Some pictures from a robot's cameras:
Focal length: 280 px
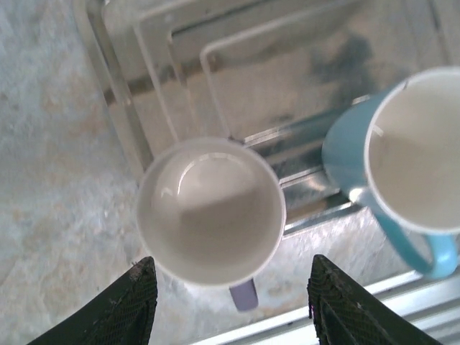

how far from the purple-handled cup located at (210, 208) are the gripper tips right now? 15.0 centimeters
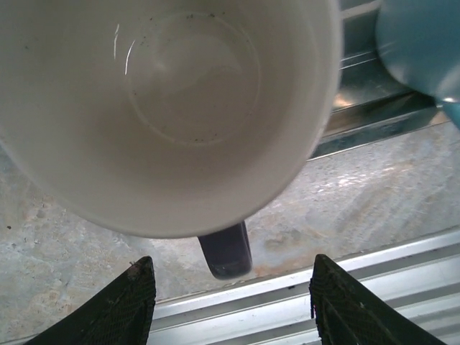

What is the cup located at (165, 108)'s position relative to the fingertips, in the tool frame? 3.5 centimeters to the left, 3.6 centimeters up, 7.6 centimeters forward
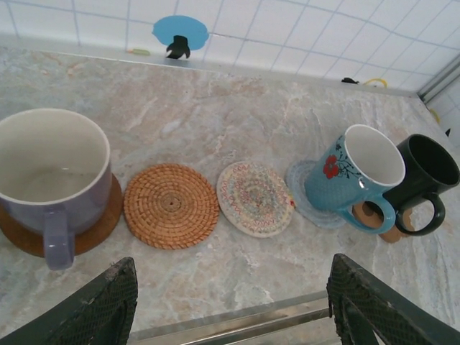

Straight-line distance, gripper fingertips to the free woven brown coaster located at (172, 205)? 23.1 centimeters
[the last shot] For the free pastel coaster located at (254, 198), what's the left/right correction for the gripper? 3.0 centimeters to the right
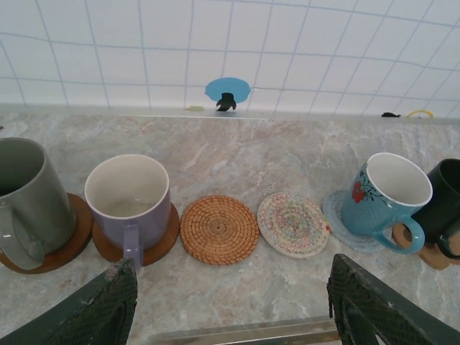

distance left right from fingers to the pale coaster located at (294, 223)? 9.0 centimeters to the right
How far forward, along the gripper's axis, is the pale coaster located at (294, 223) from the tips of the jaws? 25.3 centimeters
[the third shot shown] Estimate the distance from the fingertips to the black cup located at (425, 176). 33.7 centimeters
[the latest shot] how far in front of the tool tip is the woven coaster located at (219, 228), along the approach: 23.5 centimeters
